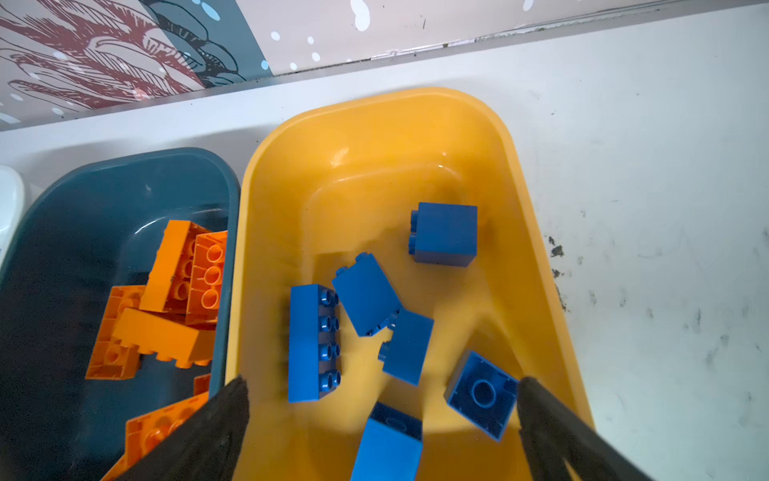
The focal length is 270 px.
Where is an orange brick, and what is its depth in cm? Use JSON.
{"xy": [145, 331], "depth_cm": 18.3}
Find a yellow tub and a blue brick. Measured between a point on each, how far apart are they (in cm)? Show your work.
Yellow tub: pixel (340, 174), depth ≈ 22.1 cm
Blue brick: pixel (391, 443), depth ≈ 14.3 cm
Gap across the image ≈ 15.5 cm
Depth gap = 22.1 − 14.3 = 7.8 cm
Distance = √(gap across the image² + depth gap²) = √(15.5² + 7.8²) = 17.4 cm
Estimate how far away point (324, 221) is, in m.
0.220
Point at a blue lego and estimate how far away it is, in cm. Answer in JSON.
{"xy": [482, 391], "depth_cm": 15.5}
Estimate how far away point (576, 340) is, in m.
0.175
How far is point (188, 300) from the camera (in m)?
0.193
